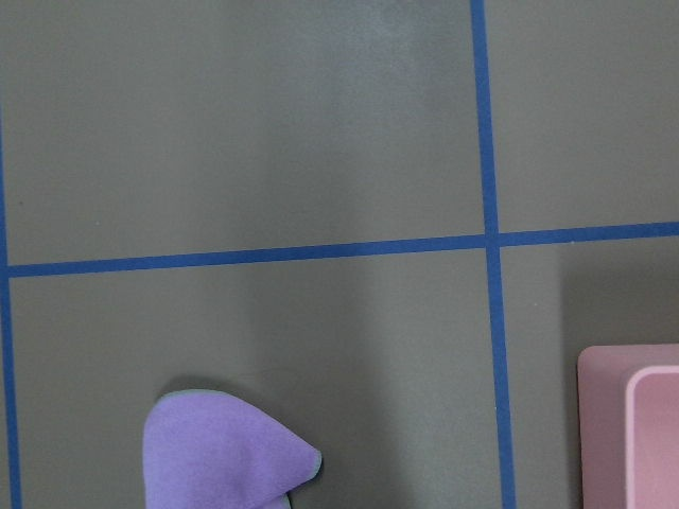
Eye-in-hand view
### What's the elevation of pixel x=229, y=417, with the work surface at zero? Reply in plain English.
It's 2.9cm up.

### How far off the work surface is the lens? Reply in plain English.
It's 37.7cm up.

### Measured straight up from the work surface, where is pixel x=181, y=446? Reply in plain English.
Its height is 5.1cm.

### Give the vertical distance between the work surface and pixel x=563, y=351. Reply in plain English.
Its height is 0.0cm.

